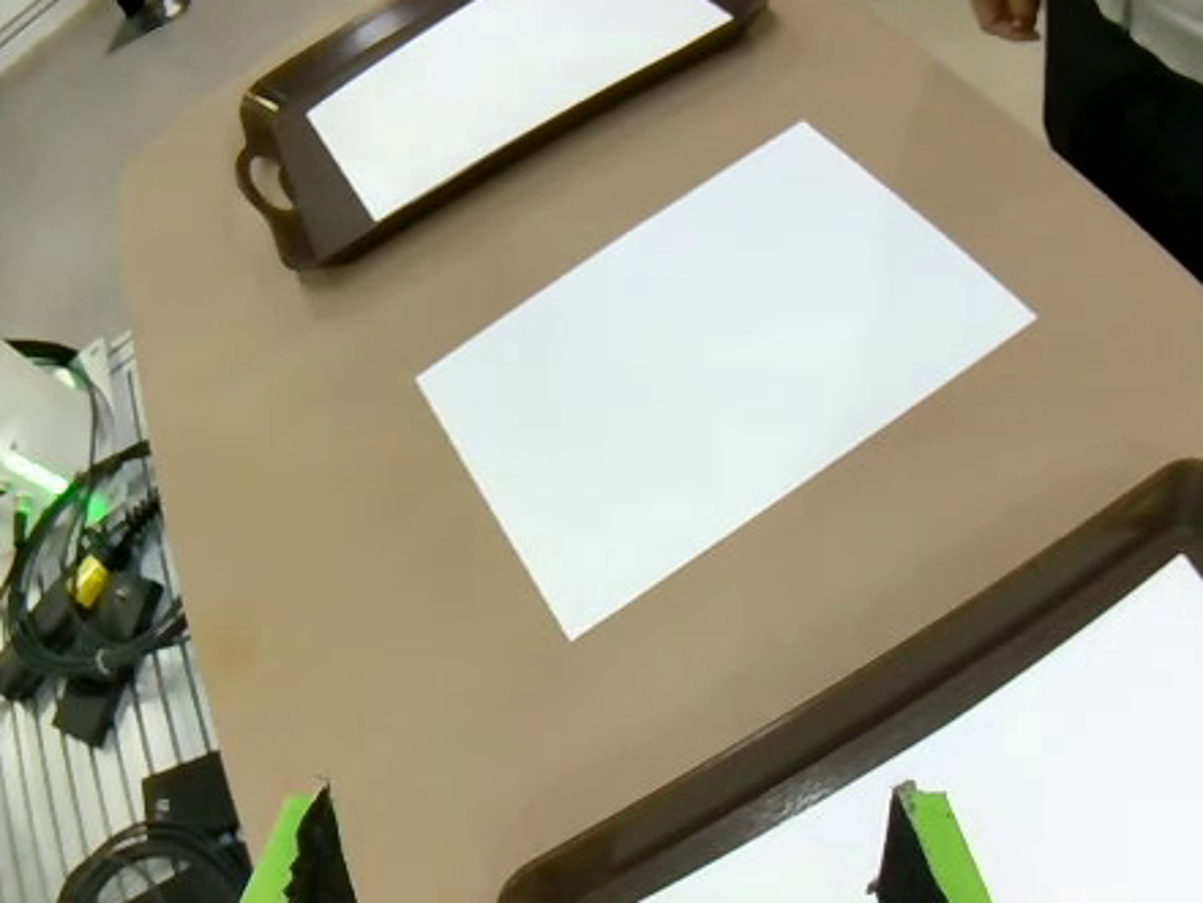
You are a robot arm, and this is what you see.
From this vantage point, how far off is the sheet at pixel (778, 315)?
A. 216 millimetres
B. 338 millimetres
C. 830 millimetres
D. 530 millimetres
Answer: D
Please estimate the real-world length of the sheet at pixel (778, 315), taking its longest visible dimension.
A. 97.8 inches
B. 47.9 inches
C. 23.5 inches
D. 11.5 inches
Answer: D
